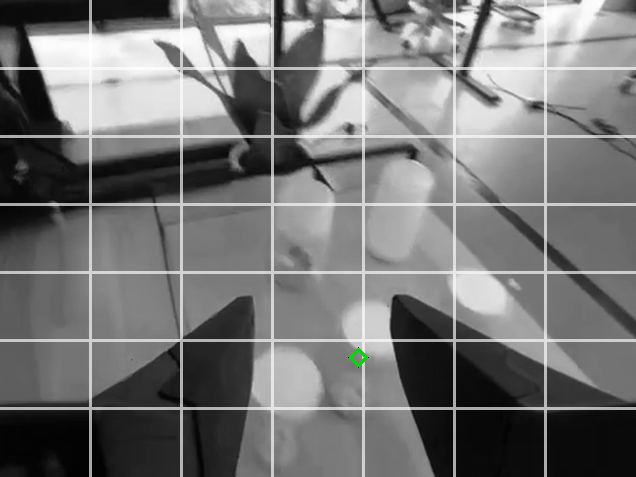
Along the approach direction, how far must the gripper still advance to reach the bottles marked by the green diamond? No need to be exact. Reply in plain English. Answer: Around 5 centimetres forward.
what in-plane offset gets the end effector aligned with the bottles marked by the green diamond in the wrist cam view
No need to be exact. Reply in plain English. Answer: 2 centimetres right and 5 centimetres down, roughly.
